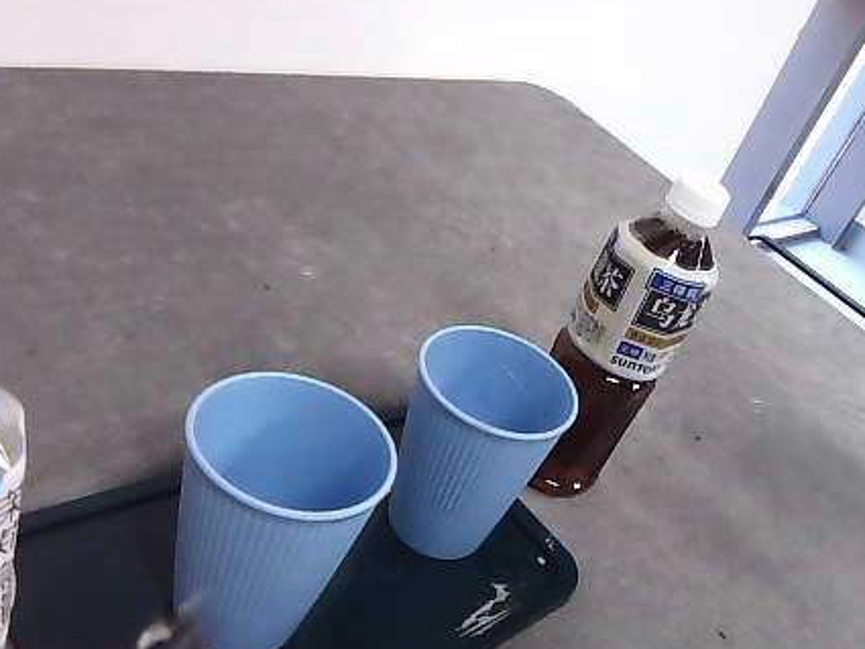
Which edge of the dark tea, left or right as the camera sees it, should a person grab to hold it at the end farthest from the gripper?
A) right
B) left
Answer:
A
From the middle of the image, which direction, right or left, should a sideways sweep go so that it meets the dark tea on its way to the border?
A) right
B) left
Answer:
A
